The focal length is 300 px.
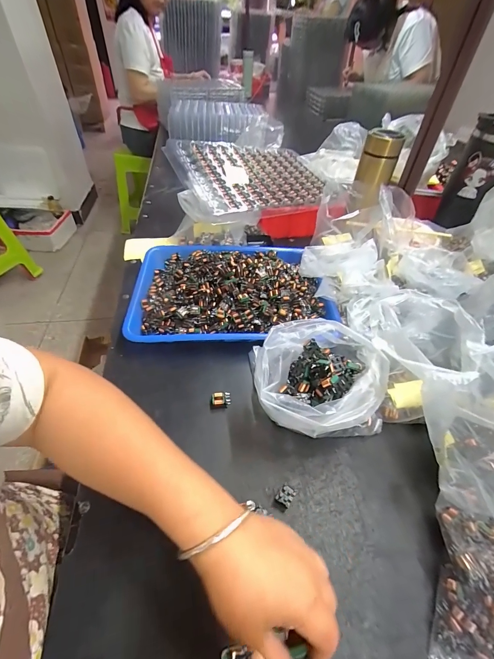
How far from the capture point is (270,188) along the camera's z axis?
0.634 meters

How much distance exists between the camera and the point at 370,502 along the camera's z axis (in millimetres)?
327

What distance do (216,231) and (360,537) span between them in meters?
0.540

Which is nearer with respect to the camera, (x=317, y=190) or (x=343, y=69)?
(x=317, y=190)

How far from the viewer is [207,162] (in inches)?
24.82

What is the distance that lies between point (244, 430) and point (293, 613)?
0.637 feet

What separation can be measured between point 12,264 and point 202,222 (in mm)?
1383

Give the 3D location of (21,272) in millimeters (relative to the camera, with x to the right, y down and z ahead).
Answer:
(-1216, -308, 1637)

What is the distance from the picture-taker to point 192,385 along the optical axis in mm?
409

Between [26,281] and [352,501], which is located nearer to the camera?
[352,501]

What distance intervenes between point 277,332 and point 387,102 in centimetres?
150.7

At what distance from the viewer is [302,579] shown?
214mm

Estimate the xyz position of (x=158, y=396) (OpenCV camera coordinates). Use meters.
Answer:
(-0.116, 0.088, 0.399)

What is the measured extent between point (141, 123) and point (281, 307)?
1610 mm

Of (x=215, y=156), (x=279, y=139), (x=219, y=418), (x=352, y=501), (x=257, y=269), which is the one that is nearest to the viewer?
(x=352, y=501)

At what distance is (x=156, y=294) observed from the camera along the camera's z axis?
0.497 meters

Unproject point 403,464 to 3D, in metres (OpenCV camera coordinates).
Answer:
(0.185, 0.159, 0.357)

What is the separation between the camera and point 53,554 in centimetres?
29.9

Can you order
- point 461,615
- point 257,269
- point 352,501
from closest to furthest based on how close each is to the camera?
point 461,615 → point 352,501 → point 257,269

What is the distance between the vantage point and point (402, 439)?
14.83 inches

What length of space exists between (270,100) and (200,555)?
8.865ft

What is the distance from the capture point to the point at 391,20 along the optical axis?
1415 mm

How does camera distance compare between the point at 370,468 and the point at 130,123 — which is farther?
the point at 130,123
